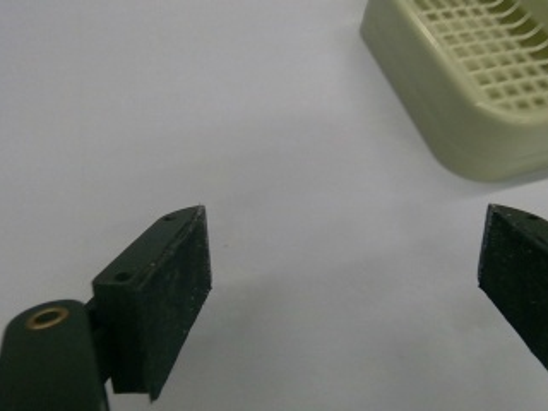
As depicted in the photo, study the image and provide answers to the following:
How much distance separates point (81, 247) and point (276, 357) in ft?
0.26

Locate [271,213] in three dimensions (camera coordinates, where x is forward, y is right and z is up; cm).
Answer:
(14.4, -0.1, -0.3)

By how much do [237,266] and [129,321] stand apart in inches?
2.68

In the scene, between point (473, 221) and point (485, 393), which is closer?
point (485, 393)

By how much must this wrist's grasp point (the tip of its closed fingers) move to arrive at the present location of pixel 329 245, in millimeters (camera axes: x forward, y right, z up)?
(24, 1, -7)

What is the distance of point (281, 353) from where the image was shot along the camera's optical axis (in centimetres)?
11.7

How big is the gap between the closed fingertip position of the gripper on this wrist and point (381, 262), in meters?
0.03

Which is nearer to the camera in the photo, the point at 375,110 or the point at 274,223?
the point at 274,223

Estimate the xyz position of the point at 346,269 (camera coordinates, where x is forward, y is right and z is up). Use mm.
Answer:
(131, 26, -23)

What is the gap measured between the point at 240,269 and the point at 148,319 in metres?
0.07

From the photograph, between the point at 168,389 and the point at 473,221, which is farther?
the point at 473,221

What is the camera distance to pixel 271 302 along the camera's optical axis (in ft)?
0.41

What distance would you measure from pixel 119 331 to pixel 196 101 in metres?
0.13

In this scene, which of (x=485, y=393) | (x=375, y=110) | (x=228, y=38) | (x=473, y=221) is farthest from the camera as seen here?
(x=228, y=38)

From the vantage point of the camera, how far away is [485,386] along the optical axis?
109mm

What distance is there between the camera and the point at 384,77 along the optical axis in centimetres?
18.5

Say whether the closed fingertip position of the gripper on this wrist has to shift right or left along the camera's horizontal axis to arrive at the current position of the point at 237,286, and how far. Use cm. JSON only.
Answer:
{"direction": "left", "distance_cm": 3.2}

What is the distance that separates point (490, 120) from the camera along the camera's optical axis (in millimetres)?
127

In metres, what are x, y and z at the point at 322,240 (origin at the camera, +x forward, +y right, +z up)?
(0.137, 0.018, -0.013)

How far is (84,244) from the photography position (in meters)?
0.14

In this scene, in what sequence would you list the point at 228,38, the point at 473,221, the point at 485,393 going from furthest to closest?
the point at 228,38 > the point at 473,221 > the point at 485,393

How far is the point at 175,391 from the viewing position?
0.370 ft

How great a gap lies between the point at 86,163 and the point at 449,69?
0.15m

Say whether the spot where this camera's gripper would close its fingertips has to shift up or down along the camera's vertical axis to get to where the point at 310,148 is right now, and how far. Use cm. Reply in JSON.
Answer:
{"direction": "up", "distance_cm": 3.2}

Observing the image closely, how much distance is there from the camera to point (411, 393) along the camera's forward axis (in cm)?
10.9

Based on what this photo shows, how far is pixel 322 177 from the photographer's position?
6.00 inches

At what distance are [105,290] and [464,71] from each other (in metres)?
0.14
